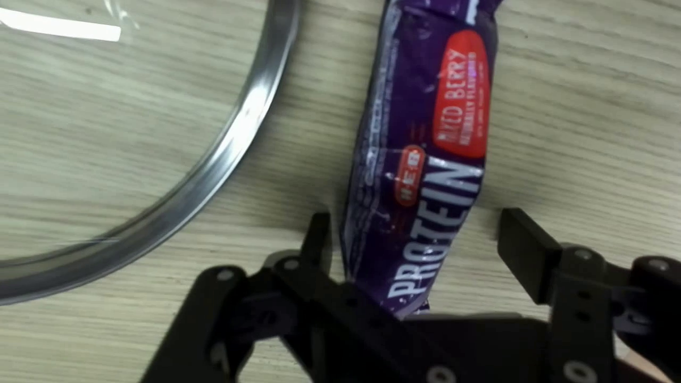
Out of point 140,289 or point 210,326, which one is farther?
point 140,289

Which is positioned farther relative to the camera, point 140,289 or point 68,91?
point 140,289

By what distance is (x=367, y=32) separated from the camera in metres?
0.13

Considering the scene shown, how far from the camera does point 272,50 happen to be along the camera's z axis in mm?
128

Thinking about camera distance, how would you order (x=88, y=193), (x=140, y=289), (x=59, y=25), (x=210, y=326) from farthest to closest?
(x=140, y=289) → (x=88, y=193) → (x=59, y=25) → (x=210, y=326)

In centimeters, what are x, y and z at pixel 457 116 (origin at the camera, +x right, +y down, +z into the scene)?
(3.5, -2.3, 11.8)

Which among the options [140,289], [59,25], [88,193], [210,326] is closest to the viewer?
[210,326]

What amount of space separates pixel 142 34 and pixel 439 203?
113 millimetres

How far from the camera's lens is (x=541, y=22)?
13.5 cm

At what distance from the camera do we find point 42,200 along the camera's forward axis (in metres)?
0.15

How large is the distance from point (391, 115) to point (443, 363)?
0.07m

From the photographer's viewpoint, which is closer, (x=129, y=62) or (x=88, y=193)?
(x=129, y=62)

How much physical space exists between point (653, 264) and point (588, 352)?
0.199 feet

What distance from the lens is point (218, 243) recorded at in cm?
16.8

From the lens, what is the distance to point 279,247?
17.1 centimetres

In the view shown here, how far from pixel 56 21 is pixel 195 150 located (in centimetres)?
5.8

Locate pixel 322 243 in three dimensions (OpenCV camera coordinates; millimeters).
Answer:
(-7, 18, 136)

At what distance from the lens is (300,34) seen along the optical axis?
13.2cm

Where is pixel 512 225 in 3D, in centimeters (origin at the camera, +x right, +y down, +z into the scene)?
(6.8, 1.3, 15.8)

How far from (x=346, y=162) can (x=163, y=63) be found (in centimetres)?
7.4

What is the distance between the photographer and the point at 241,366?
111mm

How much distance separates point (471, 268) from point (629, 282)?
7.0cm

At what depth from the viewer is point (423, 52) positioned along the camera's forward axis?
0.377ft
